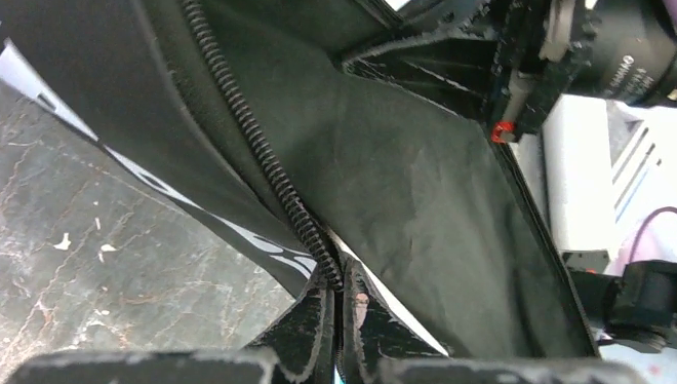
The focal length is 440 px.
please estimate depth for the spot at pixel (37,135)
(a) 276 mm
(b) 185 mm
(a) 276 mm
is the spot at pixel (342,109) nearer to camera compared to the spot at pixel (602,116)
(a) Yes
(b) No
(a) Yes
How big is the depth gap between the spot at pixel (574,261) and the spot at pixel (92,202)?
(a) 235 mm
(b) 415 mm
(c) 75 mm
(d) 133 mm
(a) 235 mm
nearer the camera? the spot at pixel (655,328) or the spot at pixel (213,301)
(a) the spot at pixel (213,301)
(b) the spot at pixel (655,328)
(a) the spot at pixel (213,301)
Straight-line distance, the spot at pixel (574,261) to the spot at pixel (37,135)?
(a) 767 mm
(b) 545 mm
(b) 545 mm
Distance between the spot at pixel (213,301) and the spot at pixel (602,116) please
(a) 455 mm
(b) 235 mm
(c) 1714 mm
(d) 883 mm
(a) 455 mm
